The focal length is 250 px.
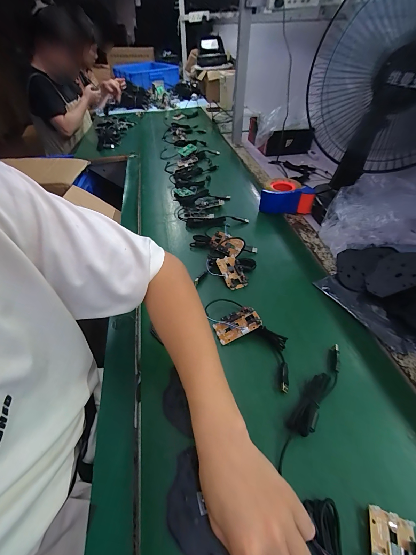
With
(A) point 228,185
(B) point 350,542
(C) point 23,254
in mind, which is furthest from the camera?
(A) point 228,185

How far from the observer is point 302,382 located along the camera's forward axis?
1.233 feet

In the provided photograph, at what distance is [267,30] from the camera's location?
1.567 meters

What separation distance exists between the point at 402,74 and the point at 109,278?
0.613 meters

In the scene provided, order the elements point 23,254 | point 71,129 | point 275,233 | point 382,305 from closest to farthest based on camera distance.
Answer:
point 23,254 < point 382,305 < point 275,233 < point 71,129

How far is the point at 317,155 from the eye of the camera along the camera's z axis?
42.99 inches

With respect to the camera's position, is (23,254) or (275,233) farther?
(275,233)

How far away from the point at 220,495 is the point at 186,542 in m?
0.094

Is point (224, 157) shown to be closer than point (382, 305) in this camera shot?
No

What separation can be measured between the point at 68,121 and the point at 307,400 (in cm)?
181.9

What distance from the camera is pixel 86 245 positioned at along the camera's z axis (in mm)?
266

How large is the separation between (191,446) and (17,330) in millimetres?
248

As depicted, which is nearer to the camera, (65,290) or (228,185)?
(65,290)

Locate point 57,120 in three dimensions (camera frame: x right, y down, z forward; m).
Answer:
(-0.840, -0.861, 1.458)

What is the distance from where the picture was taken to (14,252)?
0.213 m

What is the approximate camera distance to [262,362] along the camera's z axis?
402mm

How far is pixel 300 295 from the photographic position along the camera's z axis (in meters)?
0.526

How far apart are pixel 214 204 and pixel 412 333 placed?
0.569 m

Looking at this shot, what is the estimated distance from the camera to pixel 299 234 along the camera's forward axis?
26.93 inches

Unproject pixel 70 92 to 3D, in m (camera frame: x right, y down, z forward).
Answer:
(-0.858, -1.127, 1.641)

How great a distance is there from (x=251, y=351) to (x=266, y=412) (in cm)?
9.7

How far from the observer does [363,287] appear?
519 millimetres

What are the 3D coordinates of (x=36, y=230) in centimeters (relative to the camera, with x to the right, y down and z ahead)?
(-15.9, -4.2, 23.0)
